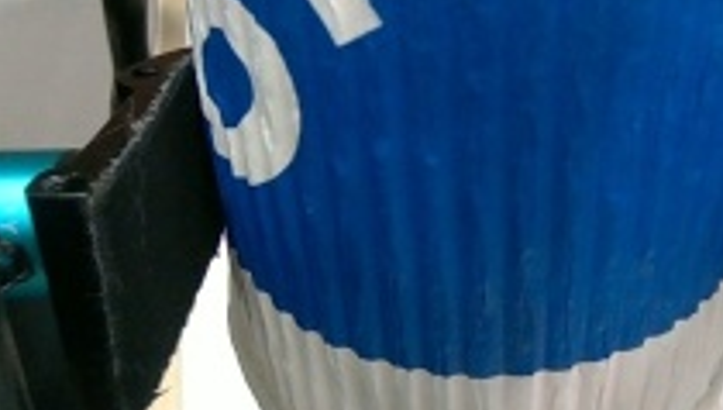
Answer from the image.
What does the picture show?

A close-up of a ridged blue and white object, with a black gripper finger against its left side.

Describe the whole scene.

A rounded, ridged object fills most of the view, mostly blue with pale lettering above and a white band at its bottom. On the left, a black gripper finger with a teal part behind it is up against the object. The background is pale and blurry.

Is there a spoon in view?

No, there is no spoon in view.

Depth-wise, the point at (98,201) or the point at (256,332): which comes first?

the point at (98,201)

